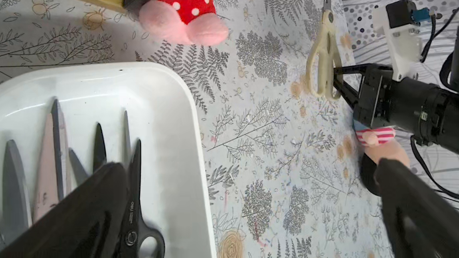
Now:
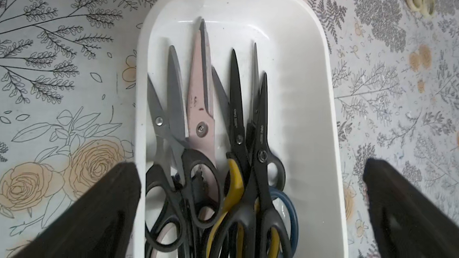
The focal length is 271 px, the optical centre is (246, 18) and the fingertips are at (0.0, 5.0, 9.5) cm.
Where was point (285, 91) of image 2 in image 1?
[161, 155]
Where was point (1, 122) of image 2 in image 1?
out of view
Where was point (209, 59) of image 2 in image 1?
[64, 142]
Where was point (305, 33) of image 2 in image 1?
[174, 97]
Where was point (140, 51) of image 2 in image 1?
out of view
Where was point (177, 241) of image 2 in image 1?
out of view
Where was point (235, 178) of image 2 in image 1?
out of view
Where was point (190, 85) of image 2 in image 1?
[38, 180]
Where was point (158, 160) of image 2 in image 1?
out of view
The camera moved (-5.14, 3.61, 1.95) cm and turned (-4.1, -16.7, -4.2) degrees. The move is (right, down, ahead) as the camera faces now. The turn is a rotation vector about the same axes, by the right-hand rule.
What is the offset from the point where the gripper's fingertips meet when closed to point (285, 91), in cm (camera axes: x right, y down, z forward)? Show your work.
Same point in image 1: (161, 155)
Lens distortion: small
With the camera's turn undone = (161, 155) rotated by (4.1, 16.7, 4.2) degrees = (236, 122)
Parallax in x = 236 - 285 = -49 px
Pixels from centre = 236 - 246 = -10 px
Depth = (focal length · move right - pixels from centre · move ahead) / parallax = (271 · (-5.14) - (-10) · 1.95) / (-49) = (-1392.94 - (-19.5)) / (-49) = -1373.44 / (-49) = 28.0 cm
Right of the camera ≈ 4.0 cm
Down from the camera ≈ 7.1 cm
Offset = (right, down, depth) - fingertips = (4.0, 7.1, 28.0) - (0.0, 5.0, 9.5) = (4.0, 2.1, 18.5) cm
Between the fingers? no
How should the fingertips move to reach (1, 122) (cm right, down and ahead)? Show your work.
Same point in image 1: out of view, so can't triangulate
Depth by eye ≈ 17.3 cm
Right of the camera ≈ -15.8 cm
Down from the camera ≈ 6.2 cm
Offset = (right, down, depth) - fingertips = (-15.8, 6.2, 17.3) - (0.0, 5.0, 9.5) = (-15.8, 1.2, 7.8) cm
Between the fingers? no
